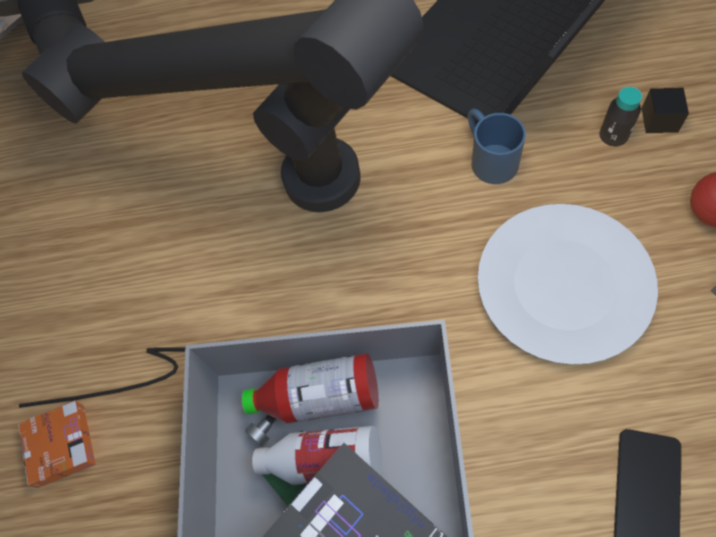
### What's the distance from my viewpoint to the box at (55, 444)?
83 centimeters.

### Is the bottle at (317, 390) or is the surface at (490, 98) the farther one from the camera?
The surface at (490, 98).

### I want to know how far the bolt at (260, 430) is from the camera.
82 centimeters.

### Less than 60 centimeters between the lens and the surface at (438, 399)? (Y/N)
N.

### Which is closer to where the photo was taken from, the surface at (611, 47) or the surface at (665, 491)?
The surface at (665, 491).

